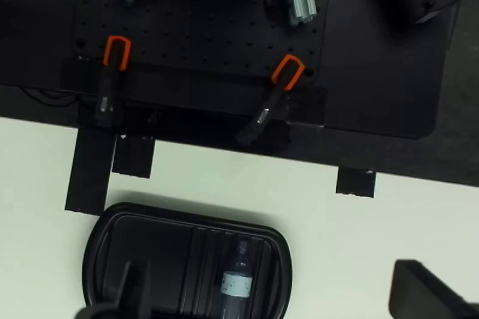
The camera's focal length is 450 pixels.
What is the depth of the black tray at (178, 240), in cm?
56.0
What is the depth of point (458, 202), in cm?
58.2
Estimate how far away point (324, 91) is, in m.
0.577
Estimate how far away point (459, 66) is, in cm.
136.1
